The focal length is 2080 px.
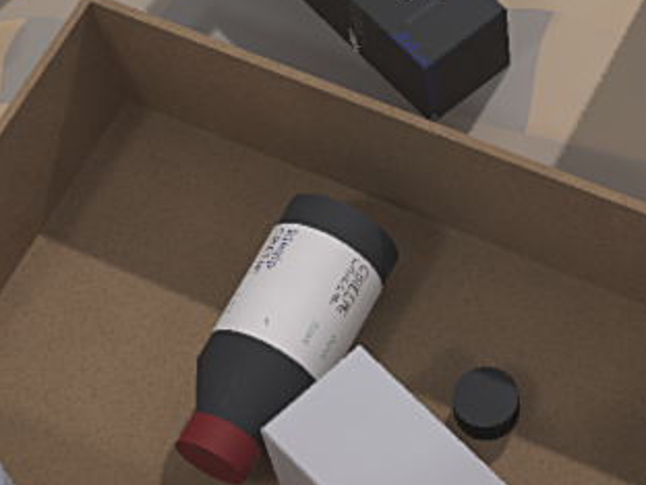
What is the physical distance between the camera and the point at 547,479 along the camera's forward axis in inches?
31.25

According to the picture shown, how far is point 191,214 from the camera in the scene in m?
0.871

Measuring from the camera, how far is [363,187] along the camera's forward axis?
2.827ft

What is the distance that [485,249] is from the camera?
846mm

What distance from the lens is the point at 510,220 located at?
0.822m

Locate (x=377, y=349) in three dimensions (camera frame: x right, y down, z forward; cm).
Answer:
(2.2, 4.3, 83.0)

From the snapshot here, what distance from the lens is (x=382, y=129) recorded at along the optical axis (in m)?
0.810

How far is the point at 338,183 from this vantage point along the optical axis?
87.0cm

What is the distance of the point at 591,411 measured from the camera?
80.5 centimetres

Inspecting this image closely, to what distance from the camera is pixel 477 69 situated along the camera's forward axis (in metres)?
0.875
